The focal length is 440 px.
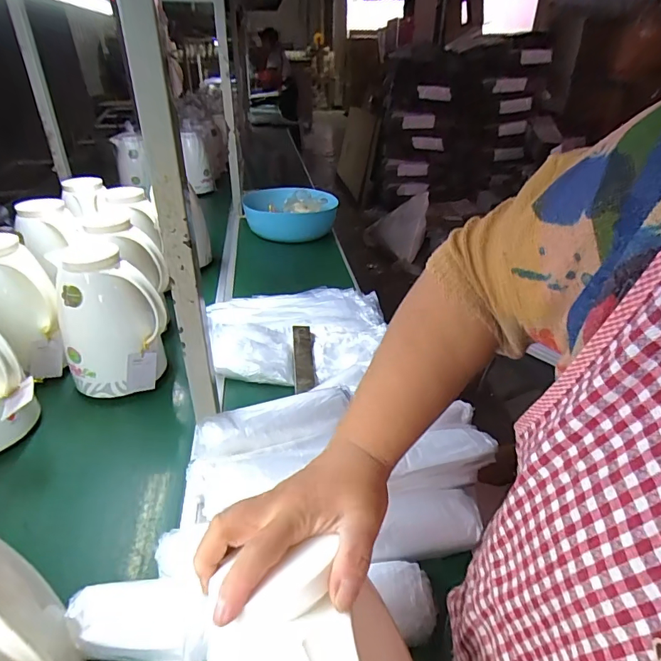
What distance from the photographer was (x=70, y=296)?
70.5 cm

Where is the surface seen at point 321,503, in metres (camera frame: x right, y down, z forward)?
(-0.006, 0.113, 0.289)

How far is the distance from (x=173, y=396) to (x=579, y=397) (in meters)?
0.779

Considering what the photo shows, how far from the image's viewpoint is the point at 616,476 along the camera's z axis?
0.658ft

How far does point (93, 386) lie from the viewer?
77.3cm

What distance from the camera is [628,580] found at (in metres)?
0.186

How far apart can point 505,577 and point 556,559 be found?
0.056m

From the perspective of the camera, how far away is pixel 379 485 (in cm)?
31.0

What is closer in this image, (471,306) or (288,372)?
(471,306)

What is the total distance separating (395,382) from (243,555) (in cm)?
15.9

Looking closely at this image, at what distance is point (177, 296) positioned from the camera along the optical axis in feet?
1.700

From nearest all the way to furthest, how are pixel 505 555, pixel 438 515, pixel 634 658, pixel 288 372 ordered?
pixel 634 658
pixel 505 555
pixel 438 515
pixel 288 372

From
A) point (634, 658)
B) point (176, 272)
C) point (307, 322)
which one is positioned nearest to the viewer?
point (634, 658)

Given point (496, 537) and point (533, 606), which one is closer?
point (533, 606)

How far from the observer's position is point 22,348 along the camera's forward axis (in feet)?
2.594

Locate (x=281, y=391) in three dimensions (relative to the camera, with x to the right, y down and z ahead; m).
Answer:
(-0.094, 0.116, 0.844)

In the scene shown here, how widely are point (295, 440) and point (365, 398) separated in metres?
0.299

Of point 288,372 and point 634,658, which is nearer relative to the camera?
point 634,658

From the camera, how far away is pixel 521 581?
0.246m

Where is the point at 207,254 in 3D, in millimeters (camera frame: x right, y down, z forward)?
(-372, -230, 1332)

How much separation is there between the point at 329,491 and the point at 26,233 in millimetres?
958

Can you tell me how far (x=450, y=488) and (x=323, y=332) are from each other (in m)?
0.451

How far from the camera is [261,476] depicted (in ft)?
1.792
